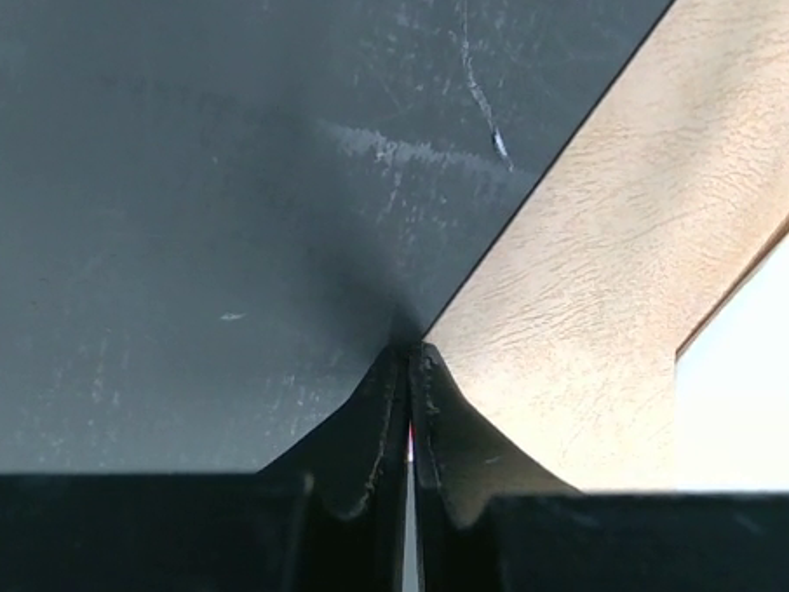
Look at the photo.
| the thin scratch @ [467, 53] offset from gripper (L/R) | right: 1 centimeter |
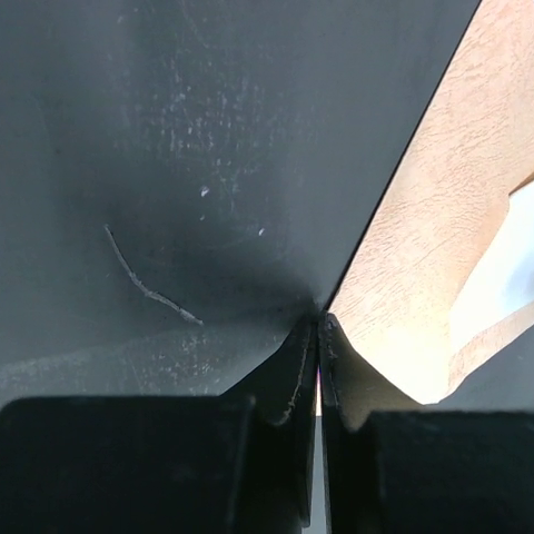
| the thin scratch @ [148, 294] offset from gripper (L/R) | left: 4 centimeters |
